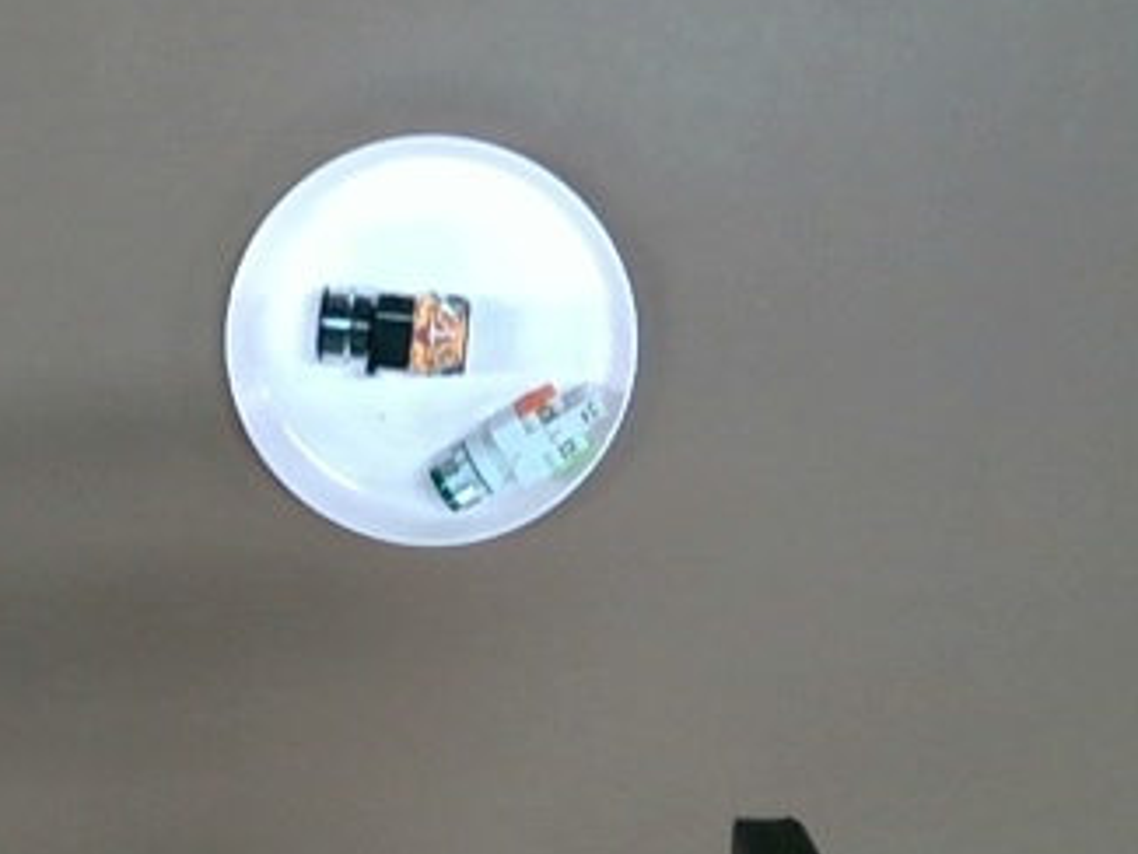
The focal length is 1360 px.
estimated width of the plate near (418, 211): 18.5cm.
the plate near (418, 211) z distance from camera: 61.3cm.
